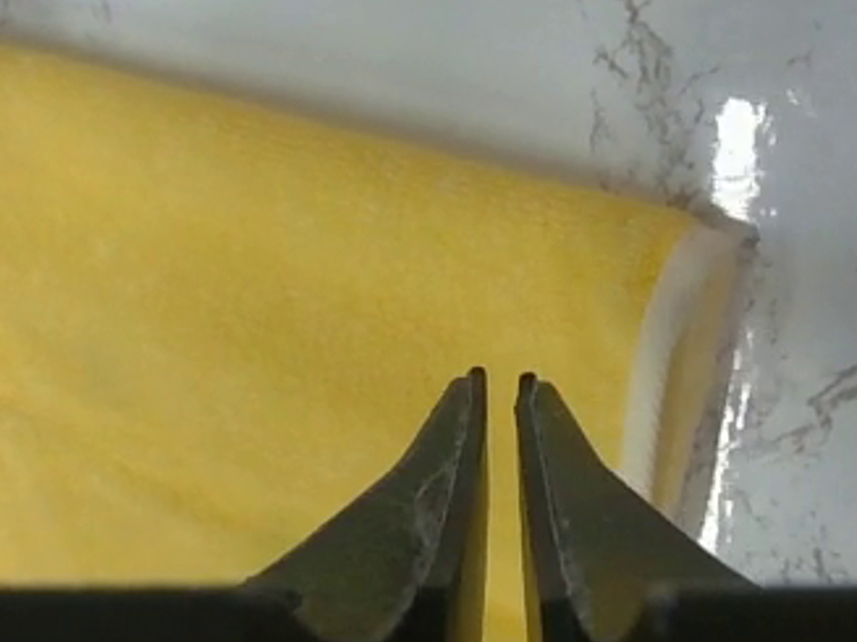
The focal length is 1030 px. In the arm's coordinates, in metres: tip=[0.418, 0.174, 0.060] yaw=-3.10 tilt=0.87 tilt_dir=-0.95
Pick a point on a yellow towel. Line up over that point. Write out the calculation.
Yellow towel: at (190, 310)
Where the gripper would land: (620, 349)
Gap right in the picture ≈ -0.114 m
Gap up in the picture ≈ -0.006 m, ignoring height (the point only appears above the landing spot because of the viewpoint)
Picture right, in the arm's axes = (cos(yaw), sin(yaw)) = (cos(-3.10), sin(-3.10)) = (-0.999, -0.042)
Picture up, in the arm's axes = (-sin(yaw), cos(yaw)) = (0.042, -0.999)
Move = gap right · picture right + gap up · picture up = -0.114 · (-0.999, -0.042) + (-0.006) · (0.042, -0.999) = (0.114, 0.011) m
New position = tip + move = (0.418, 0.174) + (0.114, 0.011) = (0.532, 0.185) m
Distance to move = √(0.114² + 0.011²) = 0.115 m
Lined up already (within 0.02 m)? 0.115 ≥ 0.02, so no
